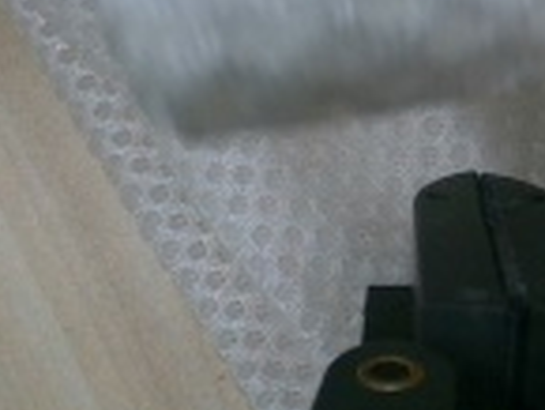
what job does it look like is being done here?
it looks like something is being packed or unpacked, though the photo is too blurry to be sure.
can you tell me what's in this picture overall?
a sheet of clear bubble wrap lies over a pale wooden surface. a blurry whitish-grey thing is at the top, and a black part with a brass-coloured ring around a hole, probably the gripper, is at the lower right.
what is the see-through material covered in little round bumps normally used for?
protecting fragile things
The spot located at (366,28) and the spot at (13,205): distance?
~0.063 meters
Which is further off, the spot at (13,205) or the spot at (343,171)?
the spot at (13,205)
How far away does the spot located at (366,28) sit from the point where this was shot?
~0.095 meters
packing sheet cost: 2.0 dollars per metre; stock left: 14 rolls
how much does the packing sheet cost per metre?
2.0 dollars
